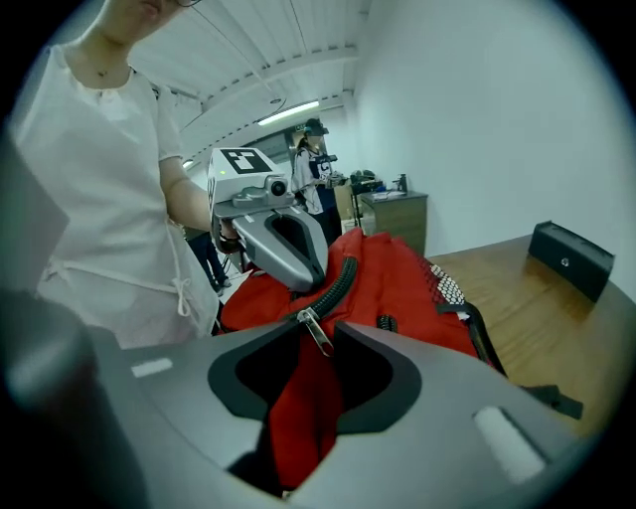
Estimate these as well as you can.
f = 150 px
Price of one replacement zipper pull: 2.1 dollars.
Tell me if the spot at pixel (407, 212) is farther away than the black zipper track @ (340, 281). yes
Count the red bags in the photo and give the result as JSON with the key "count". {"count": 1}
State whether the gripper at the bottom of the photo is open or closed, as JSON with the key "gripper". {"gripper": "closed"}
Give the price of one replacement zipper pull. 2.1 dollars
Estimate the distance from the camera to the spot at pixel (408, 151). Give it in centimeters. about 114.2 cm
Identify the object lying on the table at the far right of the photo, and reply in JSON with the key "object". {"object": "black box"}
